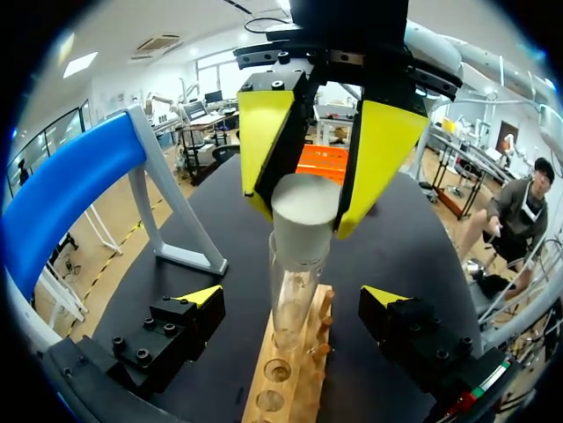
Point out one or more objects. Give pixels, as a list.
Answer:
- test tube [295, 292]
- stopper [303, 208]

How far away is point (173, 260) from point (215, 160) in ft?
7.99

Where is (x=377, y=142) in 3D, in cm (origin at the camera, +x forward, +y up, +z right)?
(7.1, 3.4, 3.8)

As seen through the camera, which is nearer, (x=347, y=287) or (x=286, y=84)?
(x=286, y=84)

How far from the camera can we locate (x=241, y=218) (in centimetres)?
39.1

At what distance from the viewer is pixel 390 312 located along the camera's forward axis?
63mm

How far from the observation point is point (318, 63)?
0.279 ft

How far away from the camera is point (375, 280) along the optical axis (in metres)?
0.27

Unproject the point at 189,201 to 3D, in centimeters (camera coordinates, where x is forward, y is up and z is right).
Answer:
(44.3, 5.0, -26.9)

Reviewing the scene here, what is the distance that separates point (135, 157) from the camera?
142mm

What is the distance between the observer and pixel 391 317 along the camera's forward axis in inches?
2.40

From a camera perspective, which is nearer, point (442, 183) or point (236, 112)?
point (236, 112)

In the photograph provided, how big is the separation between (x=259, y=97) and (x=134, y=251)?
1.84m

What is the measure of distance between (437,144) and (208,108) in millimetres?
6324

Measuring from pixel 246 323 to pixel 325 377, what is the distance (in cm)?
12.7

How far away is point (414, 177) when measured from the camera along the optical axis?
2008mm

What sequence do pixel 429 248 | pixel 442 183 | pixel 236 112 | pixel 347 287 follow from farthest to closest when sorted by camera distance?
pixel 442 183 > pixel 236 112 > pixel 429 248 > pixel 347 287

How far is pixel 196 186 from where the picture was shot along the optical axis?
2.03 m
